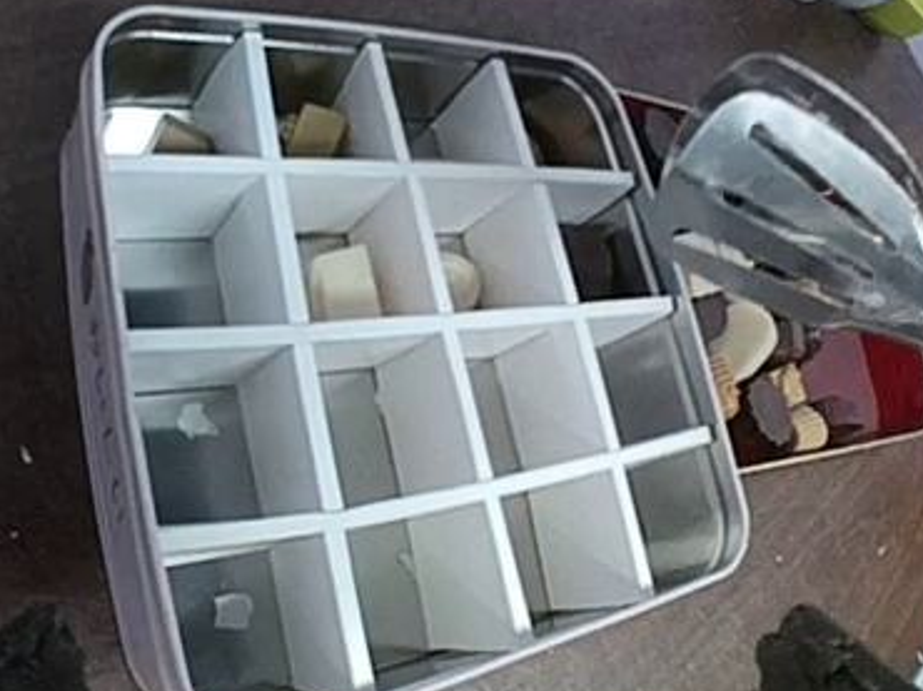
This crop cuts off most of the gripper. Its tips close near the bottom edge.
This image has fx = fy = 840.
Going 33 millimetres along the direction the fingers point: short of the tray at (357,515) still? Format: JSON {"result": true}
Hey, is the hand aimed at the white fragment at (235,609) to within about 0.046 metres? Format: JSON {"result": false}
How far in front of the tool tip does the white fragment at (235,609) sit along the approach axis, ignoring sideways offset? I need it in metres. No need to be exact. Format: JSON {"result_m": 0.08}
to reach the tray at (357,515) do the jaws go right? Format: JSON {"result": false}
